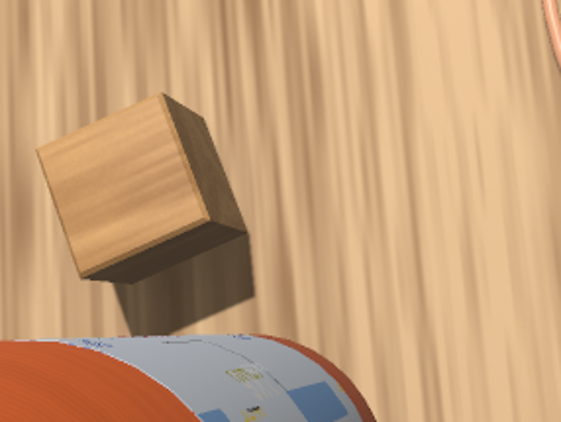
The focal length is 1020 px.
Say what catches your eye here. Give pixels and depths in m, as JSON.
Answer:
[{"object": "block", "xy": [140, 191], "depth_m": 0.216}]

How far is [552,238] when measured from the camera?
0.730 ft

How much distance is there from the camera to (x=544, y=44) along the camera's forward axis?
0.747 ft

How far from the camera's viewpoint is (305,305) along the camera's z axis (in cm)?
23.5

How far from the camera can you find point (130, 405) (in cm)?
11.8

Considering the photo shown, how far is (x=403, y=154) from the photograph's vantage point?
0.765ft

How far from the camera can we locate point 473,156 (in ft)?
0.75
